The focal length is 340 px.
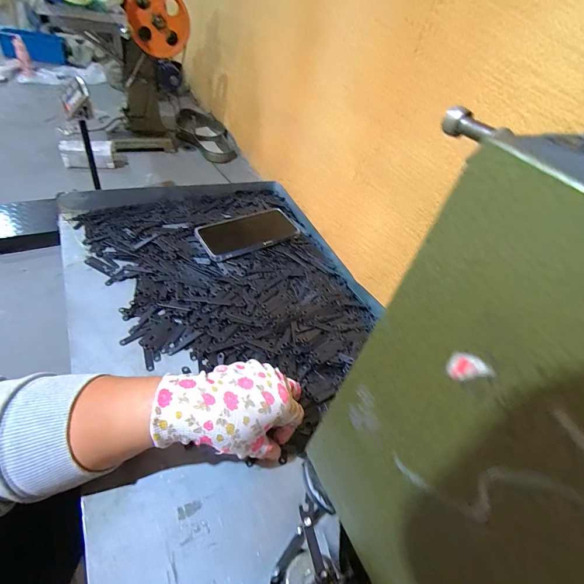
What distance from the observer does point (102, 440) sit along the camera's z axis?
0.267 m

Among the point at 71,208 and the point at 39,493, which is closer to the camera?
the point at 39,493

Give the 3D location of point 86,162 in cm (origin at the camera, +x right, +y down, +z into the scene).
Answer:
(-126.0, -79.7, 206.5)

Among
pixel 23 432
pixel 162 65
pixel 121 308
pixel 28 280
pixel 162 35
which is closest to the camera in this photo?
pixel 23 432

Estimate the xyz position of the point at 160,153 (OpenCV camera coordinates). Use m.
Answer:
(-0.950, -1.001, 2.440)

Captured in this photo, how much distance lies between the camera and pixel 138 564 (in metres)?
0.270

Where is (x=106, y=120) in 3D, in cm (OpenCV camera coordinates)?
(-124.9, -115.8, 226.7)

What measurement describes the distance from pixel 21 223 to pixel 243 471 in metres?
1.781

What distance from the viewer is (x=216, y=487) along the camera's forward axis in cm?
31.9

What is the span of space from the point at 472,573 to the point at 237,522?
0.952 feet

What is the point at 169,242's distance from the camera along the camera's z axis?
1.764ft

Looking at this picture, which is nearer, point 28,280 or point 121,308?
point 121,308

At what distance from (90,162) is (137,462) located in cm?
221.8

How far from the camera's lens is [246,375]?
30.9cm

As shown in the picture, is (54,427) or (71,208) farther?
(71,208)

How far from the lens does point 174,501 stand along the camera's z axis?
30.5 cm

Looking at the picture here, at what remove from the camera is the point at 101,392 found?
28.2 cm

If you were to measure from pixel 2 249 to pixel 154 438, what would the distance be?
1721 millimetres

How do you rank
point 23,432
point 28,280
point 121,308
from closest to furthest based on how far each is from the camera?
point 23,432
point 121,308
point 28,280

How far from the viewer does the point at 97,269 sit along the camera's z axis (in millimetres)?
488

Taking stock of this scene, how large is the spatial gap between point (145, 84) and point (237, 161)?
2.464ft

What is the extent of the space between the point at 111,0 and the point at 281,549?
227.1 cm

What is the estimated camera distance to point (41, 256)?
1.508 metres
